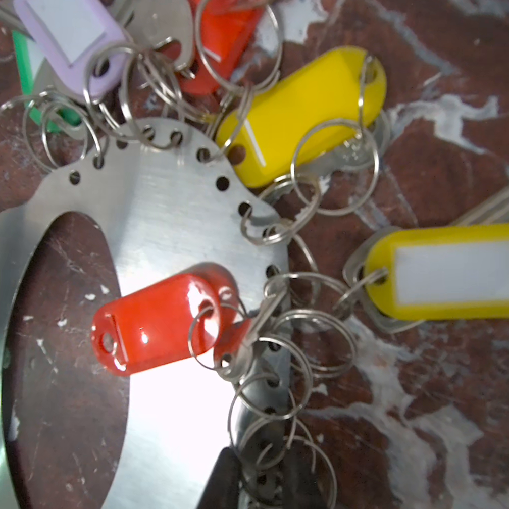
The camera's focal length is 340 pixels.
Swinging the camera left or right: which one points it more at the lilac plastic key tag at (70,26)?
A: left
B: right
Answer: A
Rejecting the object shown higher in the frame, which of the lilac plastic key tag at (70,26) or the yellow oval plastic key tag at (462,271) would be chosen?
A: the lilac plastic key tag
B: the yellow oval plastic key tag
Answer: B
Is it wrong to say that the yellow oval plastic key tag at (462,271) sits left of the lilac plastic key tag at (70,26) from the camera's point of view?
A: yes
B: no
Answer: A
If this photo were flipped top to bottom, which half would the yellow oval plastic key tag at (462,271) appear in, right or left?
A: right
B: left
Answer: A
